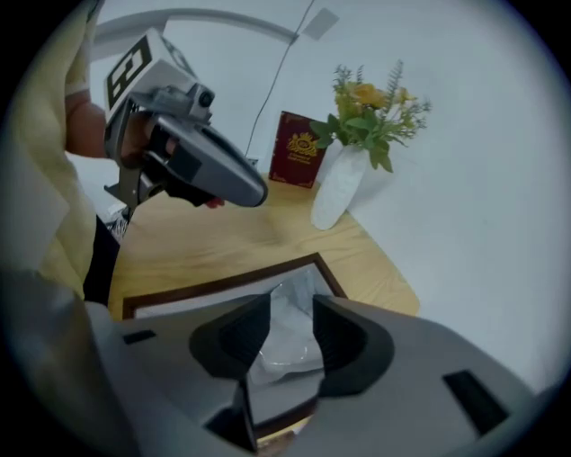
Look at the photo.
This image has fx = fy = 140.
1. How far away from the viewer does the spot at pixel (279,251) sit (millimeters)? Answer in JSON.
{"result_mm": 263}
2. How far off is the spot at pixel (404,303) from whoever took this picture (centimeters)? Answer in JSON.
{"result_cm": 22.8}
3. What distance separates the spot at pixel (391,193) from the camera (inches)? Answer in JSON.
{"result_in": 11.8}
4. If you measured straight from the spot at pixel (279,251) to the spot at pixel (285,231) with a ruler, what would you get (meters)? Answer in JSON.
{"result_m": 0.057}
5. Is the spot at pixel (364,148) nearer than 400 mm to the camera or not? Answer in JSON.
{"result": true}
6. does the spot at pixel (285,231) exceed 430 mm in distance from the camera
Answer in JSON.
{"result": false}
